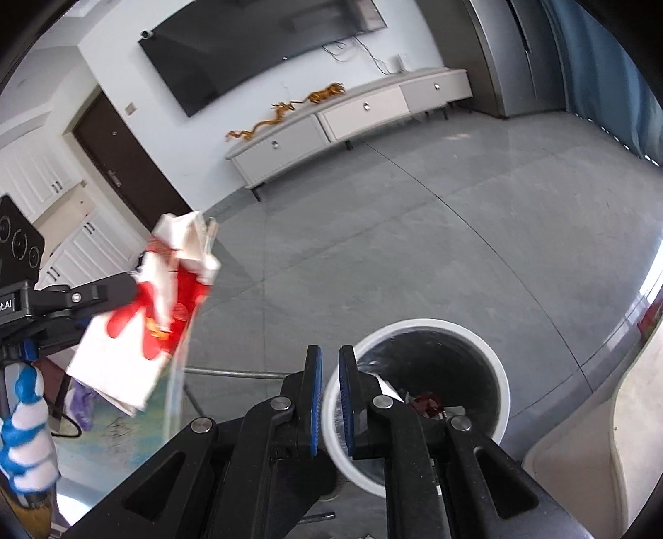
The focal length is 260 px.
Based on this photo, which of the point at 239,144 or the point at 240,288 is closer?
the point at 240,288

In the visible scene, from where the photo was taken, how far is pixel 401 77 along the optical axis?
1207mm

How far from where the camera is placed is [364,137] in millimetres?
1667

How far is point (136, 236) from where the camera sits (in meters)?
2.279

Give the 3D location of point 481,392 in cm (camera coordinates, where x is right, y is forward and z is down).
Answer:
(22.2, 29.8, 14.8)

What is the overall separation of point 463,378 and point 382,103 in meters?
1.640

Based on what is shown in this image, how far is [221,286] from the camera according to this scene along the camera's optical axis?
1.171m

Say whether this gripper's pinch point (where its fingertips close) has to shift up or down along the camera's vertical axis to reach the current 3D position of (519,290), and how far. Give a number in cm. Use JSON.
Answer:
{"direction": "up", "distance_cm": 3.4}

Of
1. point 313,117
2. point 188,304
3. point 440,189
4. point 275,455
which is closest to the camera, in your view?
point 275,455

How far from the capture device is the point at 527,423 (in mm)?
358

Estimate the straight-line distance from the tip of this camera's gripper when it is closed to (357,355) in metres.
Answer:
0.245

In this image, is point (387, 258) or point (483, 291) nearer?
point (483, 291)

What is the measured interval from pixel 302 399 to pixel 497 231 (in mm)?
857

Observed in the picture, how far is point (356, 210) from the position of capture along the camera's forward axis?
1.083 metres

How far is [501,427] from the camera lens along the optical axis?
212 mm

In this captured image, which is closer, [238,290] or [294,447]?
[294,447]

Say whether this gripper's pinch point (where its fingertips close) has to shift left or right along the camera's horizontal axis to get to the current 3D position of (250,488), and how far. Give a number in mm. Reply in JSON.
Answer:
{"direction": "left", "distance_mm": 18}

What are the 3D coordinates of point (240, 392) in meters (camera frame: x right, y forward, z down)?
(-0.272, 0.721, 0.321)

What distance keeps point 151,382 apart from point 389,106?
1.793 m

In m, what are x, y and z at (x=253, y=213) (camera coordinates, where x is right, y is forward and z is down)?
(-0.477, 1.562, -0.491)

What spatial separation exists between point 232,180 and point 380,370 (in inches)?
74.18

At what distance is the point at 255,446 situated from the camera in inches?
2.22

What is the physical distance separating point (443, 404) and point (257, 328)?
67.1cm

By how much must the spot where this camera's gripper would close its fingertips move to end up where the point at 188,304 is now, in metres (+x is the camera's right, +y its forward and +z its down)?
(-0.083, 0.006, -0.028)

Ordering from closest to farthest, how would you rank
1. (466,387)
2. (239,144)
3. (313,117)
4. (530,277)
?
1. (466,387)
2. (530,277)
3. (313,117)
4. (239,144)

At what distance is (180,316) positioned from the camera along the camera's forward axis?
5.27 inches

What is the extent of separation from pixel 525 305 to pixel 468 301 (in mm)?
166
